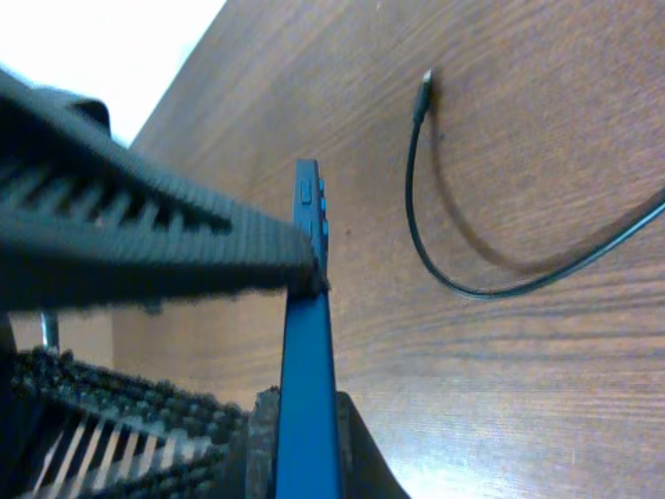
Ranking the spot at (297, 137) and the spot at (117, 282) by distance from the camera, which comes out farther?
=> the spot at (297, 137)
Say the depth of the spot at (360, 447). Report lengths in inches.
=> 2.6 in
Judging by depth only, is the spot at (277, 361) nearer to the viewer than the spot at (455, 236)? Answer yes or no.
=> no
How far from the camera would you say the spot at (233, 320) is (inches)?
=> 18.5 in
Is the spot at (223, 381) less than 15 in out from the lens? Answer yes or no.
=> no
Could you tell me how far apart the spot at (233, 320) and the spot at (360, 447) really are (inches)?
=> 16.5 in
